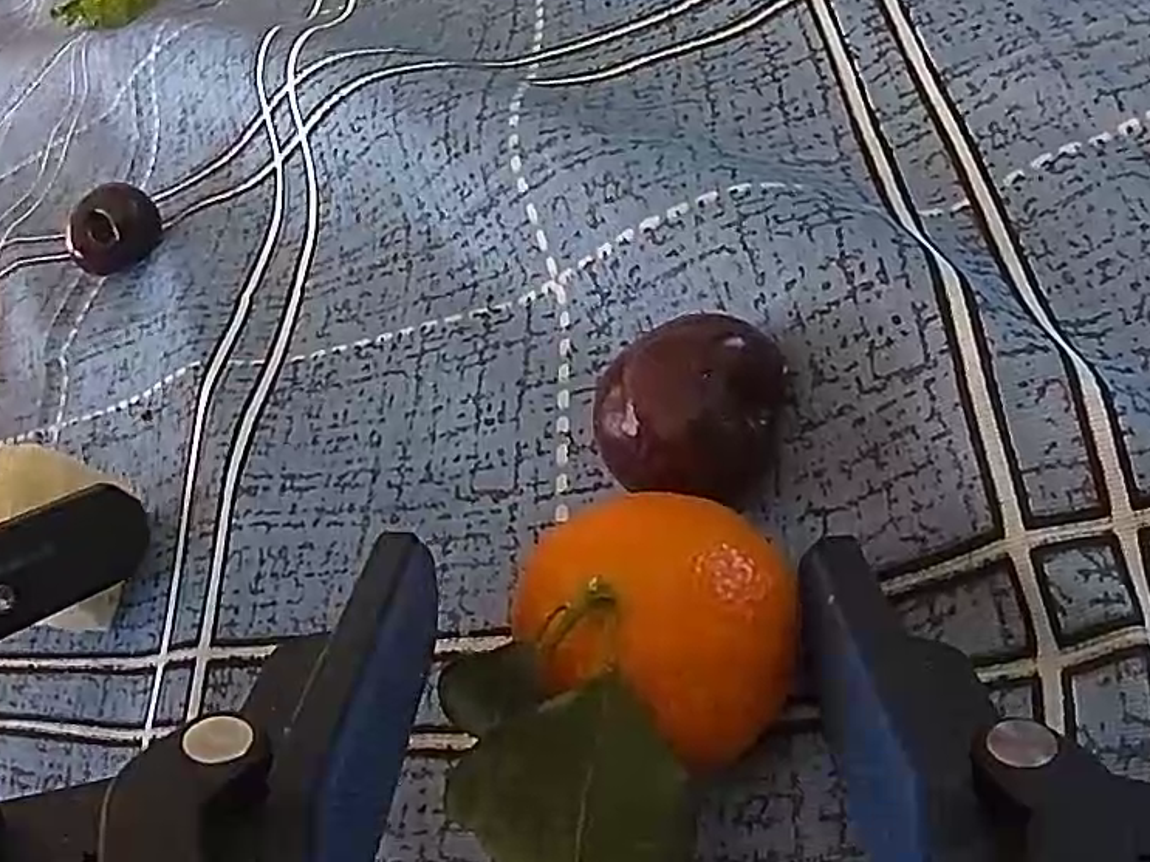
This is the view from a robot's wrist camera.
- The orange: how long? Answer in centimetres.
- approx. 3.5 centimetres
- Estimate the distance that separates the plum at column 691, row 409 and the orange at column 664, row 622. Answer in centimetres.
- approx. 3.4 centimetres
